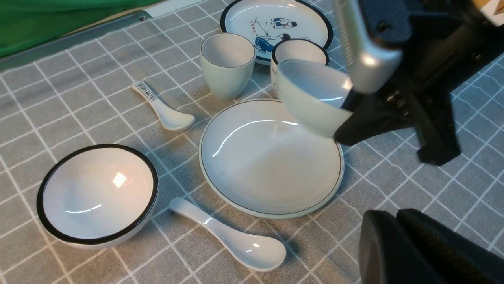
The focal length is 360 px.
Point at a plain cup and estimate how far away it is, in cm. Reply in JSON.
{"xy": [228, 50], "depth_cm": 49.7}
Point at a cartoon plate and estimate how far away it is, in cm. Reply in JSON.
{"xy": [270, 21], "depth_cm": 63.2}
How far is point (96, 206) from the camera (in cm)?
37.3
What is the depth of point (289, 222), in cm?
41.0
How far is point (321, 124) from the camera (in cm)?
32.1
